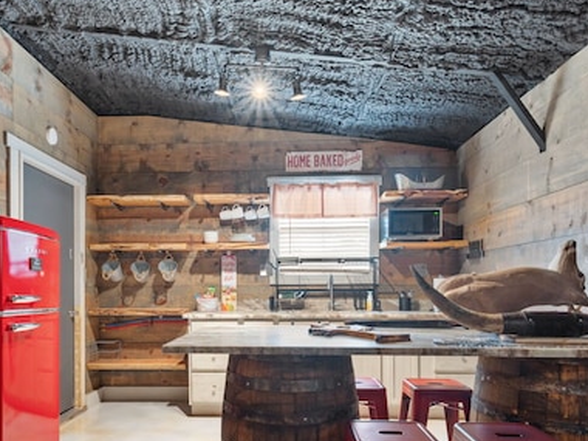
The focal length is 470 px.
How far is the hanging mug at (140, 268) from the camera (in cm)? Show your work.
Opposite edges: (141, 252), (141, 283)
Physical size ≈ 30.4 cm
Size in the image = 283 − 252 = 31 px
Distance = focal length × physical size ÷ size in the image = 470 × 30.4 ÷ 31 = 460.9 cm
